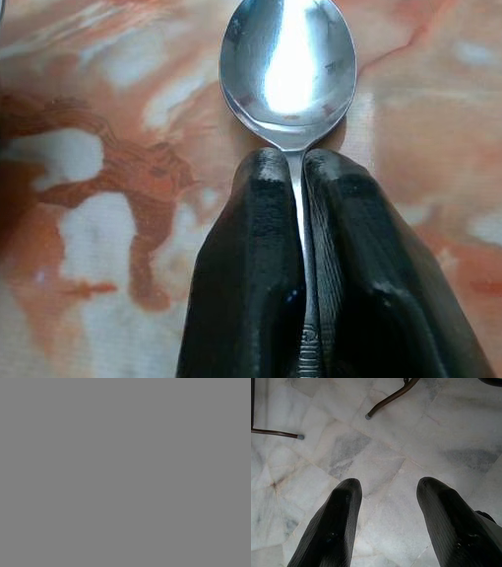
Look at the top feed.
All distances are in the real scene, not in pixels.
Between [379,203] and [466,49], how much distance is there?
0.09 meters

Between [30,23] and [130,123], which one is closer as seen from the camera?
[130,123]

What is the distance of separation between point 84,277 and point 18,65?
0.330 feet

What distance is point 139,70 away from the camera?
0.14 meters

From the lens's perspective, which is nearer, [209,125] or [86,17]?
[209,125]

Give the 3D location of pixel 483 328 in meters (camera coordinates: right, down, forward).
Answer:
(0.049, 0.029, 0.086)

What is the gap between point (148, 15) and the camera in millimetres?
159

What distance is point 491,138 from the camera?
11.4cm

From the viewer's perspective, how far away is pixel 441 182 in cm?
10.7

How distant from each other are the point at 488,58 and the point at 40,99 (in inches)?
6.06

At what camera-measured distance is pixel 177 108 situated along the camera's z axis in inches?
4.96

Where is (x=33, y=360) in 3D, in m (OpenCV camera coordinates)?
(-0.048, 0.038, 0.086)

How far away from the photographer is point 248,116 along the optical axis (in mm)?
126

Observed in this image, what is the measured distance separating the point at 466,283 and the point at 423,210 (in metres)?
0.02

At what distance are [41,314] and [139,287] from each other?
2.3 centimetres

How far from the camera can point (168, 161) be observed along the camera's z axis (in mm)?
115

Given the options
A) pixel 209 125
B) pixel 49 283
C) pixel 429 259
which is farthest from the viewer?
pixel 209 125

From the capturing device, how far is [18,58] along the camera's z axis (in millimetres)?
152

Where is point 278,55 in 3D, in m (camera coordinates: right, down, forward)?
(0.008, -0.043, 0.126)

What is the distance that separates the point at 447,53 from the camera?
0.444ft

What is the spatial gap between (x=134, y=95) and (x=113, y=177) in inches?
1.35

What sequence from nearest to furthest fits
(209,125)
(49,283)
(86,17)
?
(49,283) < (209,125) < (86,17)

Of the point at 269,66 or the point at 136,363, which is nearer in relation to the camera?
the point at 136,363
